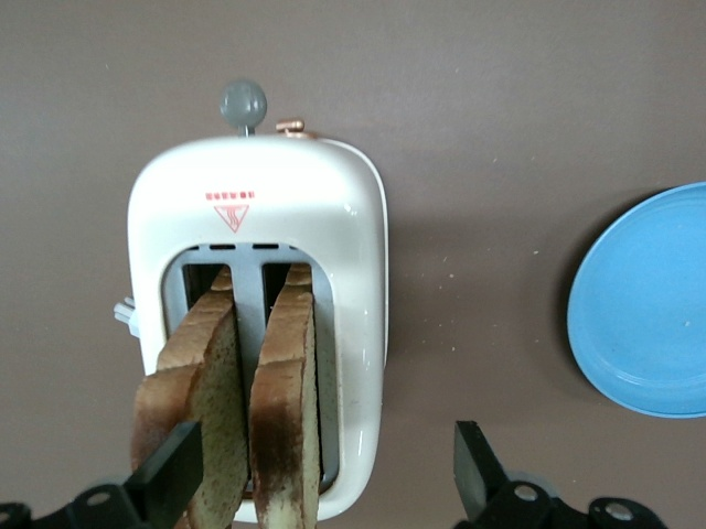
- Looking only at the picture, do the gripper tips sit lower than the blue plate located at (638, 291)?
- Yes
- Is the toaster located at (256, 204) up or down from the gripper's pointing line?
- Up
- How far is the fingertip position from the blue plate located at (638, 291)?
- 31.4 centimeters
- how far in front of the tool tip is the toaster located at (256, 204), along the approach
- 4.5 centimeters
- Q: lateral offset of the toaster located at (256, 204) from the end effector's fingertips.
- 3.7 centimeters left
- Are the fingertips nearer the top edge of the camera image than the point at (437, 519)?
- Yes
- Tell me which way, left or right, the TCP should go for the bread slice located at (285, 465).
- Left
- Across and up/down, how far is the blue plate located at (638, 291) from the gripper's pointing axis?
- 24.6 centimeters right; 2.7 centimeters up
